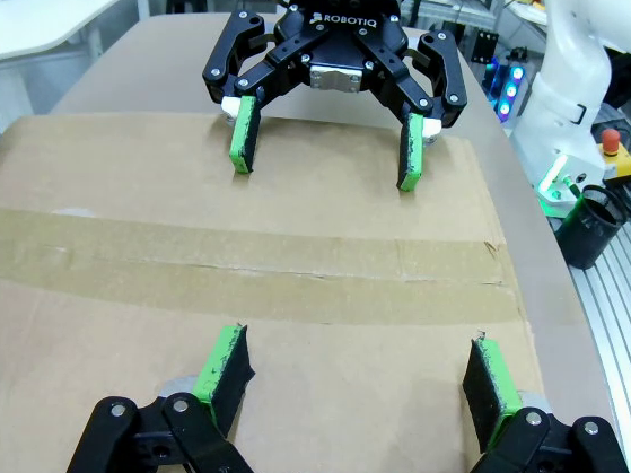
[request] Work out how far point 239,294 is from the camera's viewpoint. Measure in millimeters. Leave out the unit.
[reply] 174
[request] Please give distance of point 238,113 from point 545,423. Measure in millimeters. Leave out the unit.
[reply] 200
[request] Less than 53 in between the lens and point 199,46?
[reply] yes
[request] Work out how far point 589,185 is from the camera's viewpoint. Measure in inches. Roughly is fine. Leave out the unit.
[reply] 20
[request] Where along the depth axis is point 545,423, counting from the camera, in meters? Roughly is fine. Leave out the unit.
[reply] 0.09
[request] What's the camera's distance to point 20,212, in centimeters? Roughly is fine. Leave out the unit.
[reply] 20
